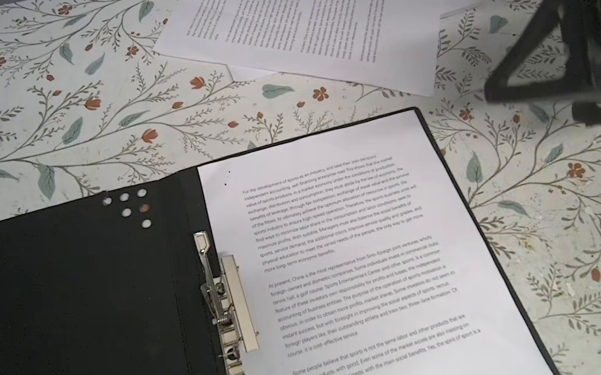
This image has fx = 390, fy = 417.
Q1. Tell me which of pixel (247, 88) and pixel (137, 228) is more distant from the lens.
A1. pixel (247, 88)

Q2. Pixel (204, 42) is how far from the camera? Use inches.
A2. 17.4 in

Q3. Let me know how far beyond pixel (106, 264) pixel (134, 147) sits along the viewing direction. Use inches.
A3. 2.5 in

Q4. Give the depth of pixel (440, 100) relative to the camera. Use inches.
A4. 15.8 in

